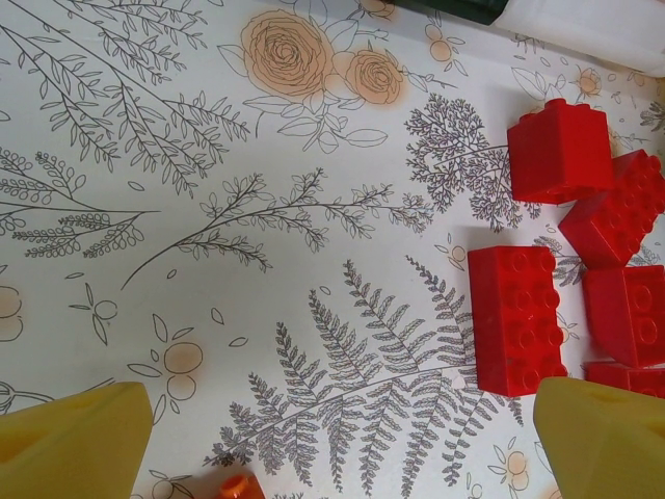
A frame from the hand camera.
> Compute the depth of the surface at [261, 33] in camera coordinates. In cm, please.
around 16.9 centimeters
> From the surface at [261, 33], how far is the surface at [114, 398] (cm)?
around 15.0 centimeters
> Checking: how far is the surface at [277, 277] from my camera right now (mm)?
around 158 millimeters
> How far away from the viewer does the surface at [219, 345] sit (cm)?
around 14.7 centimeters
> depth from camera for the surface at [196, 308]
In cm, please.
around 14.6 centimeters
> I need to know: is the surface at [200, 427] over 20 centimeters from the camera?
no
